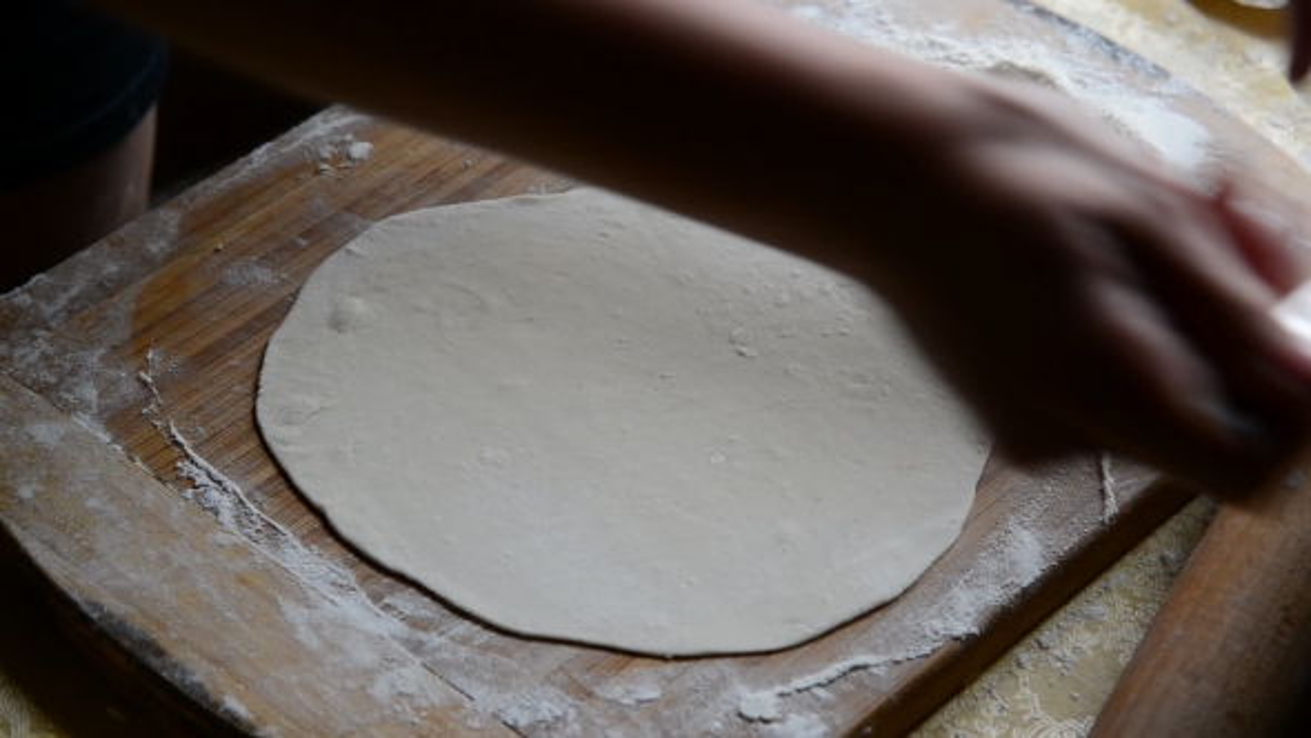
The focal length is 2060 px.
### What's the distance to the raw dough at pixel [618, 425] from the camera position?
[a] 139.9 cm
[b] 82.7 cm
b

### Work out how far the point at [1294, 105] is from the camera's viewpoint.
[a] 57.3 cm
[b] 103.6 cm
b

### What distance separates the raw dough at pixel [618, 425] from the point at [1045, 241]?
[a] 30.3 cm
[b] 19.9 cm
a

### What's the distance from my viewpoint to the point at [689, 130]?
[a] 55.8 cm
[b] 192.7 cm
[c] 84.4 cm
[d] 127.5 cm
a

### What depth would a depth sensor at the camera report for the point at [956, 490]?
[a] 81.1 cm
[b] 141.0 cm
a

